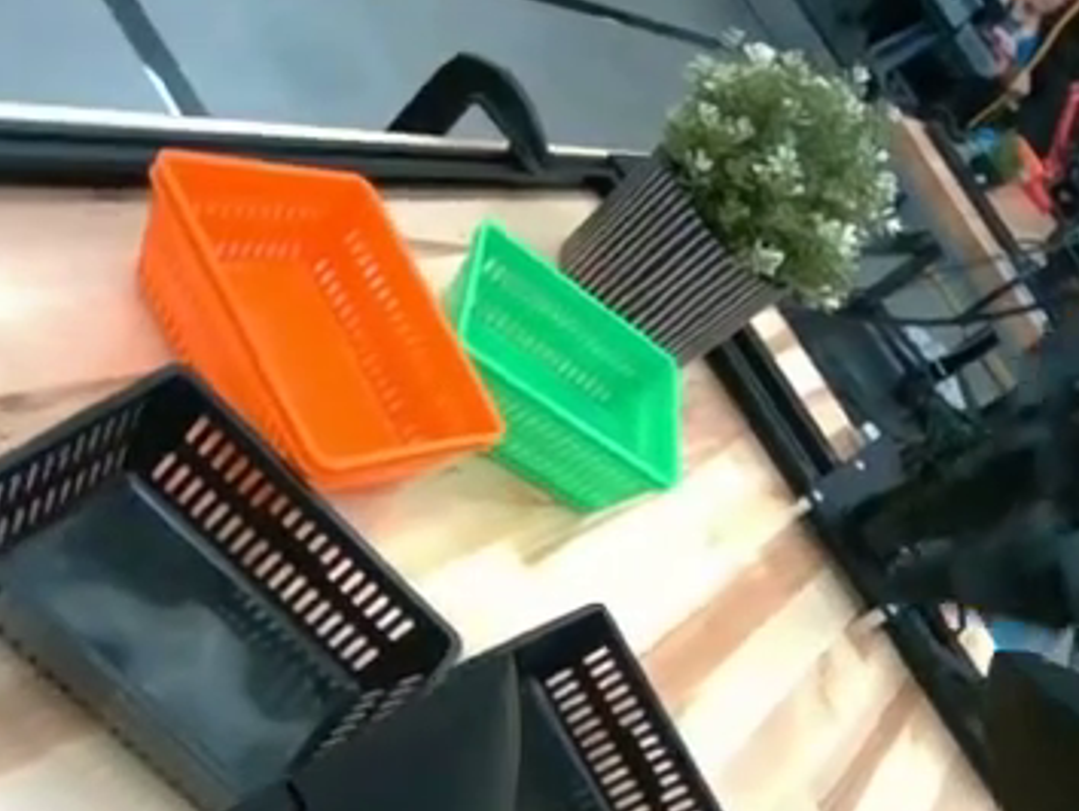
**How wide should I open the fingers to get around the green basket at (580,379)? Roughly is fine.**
around 0.17 m

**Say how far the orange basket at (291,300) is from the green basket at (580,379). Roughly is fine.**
around 0.20 m

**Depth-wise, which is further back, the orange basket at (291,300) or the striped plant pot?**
the striped plant pot

